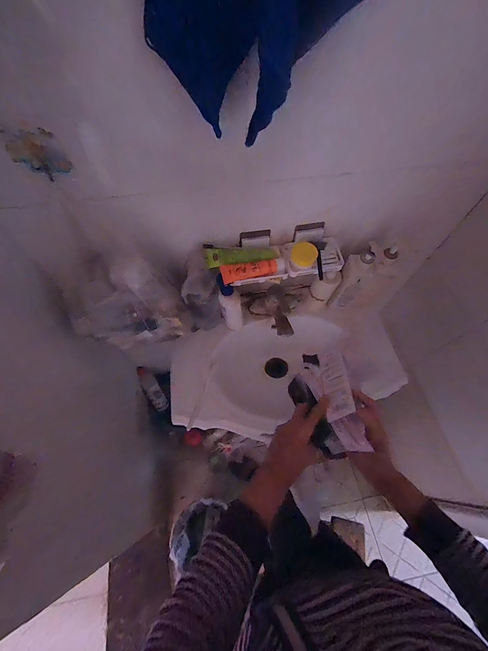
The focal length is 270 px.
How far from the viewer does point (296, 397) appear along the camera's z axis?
536 millimetres

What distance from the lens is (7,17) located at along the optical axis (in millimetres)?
301

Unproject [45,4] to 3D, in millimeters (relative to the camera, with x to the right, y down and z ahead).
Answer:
(-232, -376, 314)

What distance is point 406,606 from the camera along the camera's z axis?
0.867 feet

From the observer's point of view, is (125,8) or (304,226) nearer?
(125,8)

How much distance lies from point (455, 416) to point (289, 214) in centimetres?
75.4

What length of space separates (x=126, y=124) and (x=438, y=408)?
3.475ft

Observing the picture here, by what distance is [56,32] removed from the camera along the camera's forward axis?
1.083 ft

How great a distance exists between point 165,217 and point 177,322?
221mm

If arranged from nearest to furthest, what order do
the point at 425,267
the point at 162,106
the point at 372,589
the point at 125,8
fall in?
the point at 372,589, the point at 125,8, the point at 162,106, the point at 425,267

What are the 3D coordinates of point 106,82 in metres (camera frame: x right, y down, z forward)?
(-0.196, -0.347, 0.383)

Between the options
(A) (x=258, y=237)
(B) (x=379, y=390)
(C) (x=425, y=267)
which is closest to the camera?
(A) (x=258, y=237)

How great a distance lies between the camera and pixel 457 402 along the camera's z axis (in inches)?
30.48

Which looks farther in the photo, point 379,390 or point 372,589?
point 379,390

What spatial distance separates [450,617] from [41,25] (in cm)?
78.3

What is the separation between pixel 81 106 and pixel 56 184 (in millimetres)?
115

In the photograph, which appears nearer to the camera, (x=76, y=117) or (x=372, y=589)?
(x=372, y=589)

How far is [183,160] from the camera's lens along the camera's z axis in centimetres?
48.2

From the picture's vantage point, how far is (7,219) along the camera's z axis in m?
0.460

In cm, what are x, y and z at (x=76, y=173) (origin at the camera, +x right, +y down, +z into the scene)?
(-26.1, -23.7, 42.0)

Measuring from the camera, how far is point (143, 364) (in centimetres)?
114.1

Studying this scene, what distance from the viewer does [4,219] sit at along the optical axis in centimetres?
45.7

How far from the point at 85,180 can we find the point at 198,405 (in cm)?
50.3
